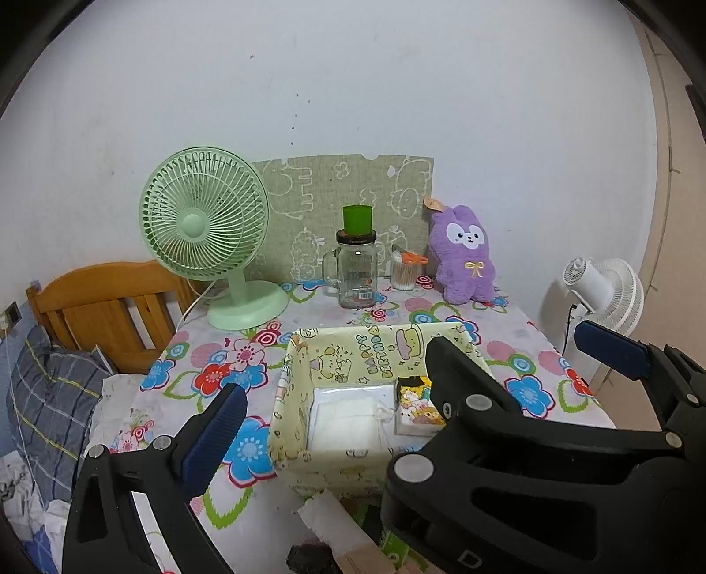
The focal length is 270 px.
Question: Relative position in the image: is the green lid near (356, 216) right or left of the green desk fan near (204, 210)?
1) left 2) right
Answer: 2) right

Question: Would the green lid near (356, 216) be narrow enough to fit between fingers spread 0.78 in apart?
1) Yes 2) No
Answer: 2) No

